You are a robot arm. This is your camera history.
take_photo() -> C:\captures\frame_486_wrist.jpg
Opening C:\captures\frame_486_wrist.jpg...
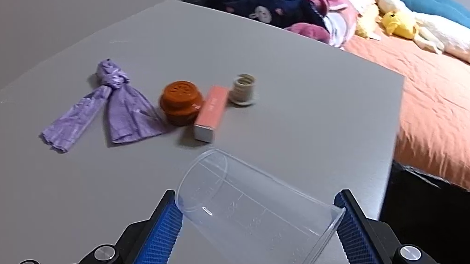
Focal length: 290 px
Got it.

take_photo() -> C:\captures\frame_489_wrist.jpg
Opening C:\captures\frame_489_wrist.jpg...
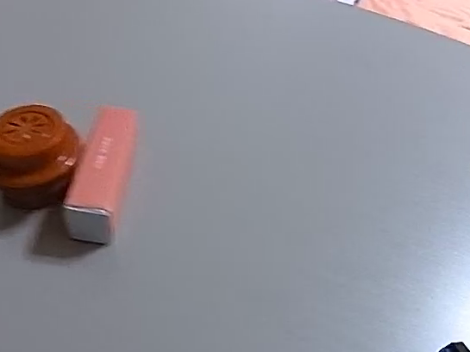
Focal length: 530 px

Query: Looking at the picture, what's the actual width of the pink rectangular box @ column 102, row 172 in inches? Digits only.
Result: 1
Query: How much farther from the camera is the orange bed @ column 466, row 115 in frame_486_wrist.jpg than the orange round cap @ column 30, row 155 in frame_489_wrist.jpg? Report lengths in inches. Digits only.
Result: 28
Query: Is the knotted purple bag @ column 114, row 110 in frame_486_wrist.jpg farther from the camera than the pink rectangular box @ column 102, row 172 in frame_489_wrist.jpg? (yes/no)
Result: Yes.
